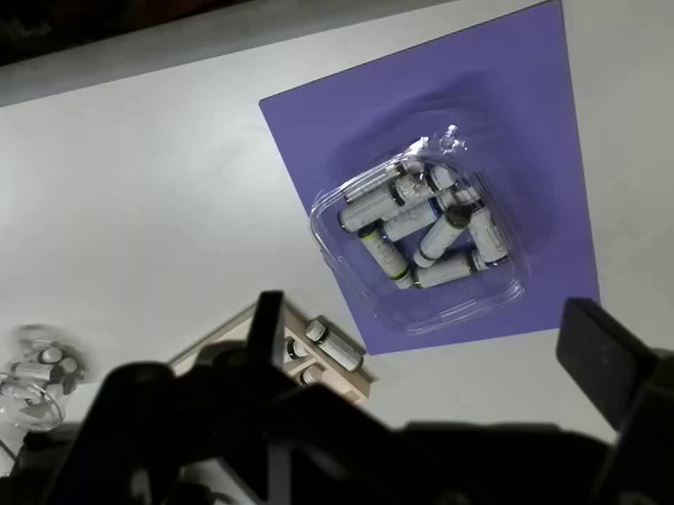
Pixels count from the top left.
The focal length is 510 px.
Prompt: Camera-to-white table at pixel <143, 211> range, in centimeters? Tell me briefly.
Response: Estimated at 57.0 cm.

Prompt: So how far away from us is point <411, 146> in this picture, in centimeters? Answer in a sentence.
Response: It's about 47.4 cm away.

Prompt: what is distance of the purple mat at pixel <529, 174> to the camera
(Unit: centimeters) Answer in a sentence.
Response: I'd say 47.4 cm.

